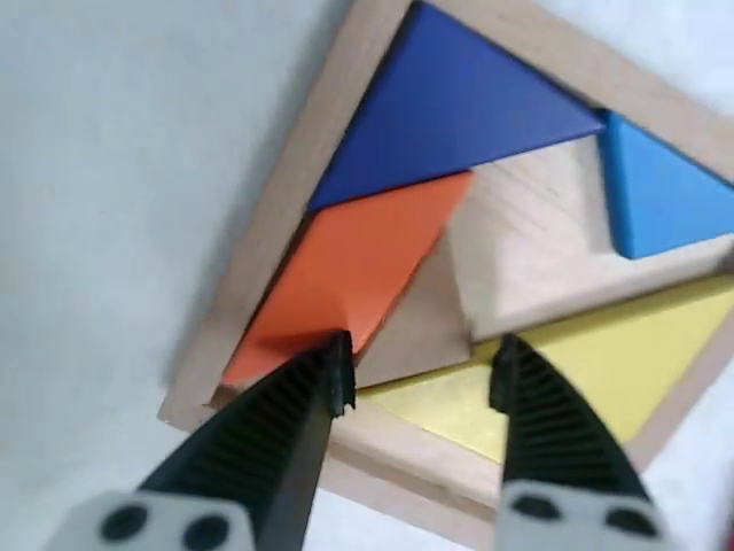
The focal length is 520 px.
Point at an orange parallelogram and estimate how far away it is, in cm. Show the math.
Location: (357, 258)
Endpoints: (298, 244), (392, 308)
Apparent span = √((392 − 298)² + (308 − 244)²) = 114 px
Physical span ≈ 2.7 cm
Distance = focal length × physical span / apparent span = 520 × 2.7 / 114 = 12.3 cm
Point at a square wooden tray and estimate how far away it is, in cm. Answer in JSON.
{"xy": [344, 115], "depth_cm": 11.0}
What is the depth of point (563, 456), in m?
0.087
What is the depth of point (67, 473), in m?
0.140
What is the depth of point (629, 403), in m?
0.135
